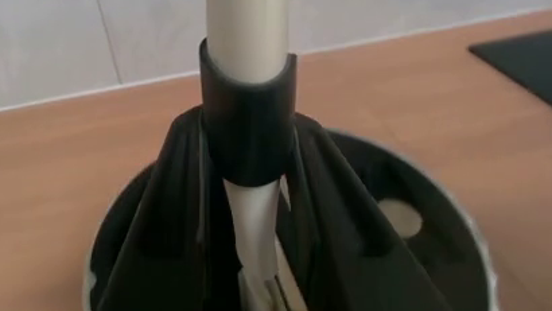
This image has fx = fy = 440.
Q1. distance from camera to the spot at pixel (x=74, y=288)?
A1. 370 millimetres

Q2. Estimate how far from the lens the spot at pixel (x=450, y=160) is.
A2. 529 millimetres

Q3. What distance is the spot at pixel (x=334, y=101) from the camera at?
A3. 628 millimetres

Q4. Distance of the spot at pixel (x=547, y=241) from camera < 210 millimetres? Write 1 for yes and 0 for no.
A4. 0

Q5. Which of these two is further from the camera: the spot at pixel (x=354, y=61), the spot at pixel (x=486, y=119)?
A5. the spot at pixel (x=354, y=61)

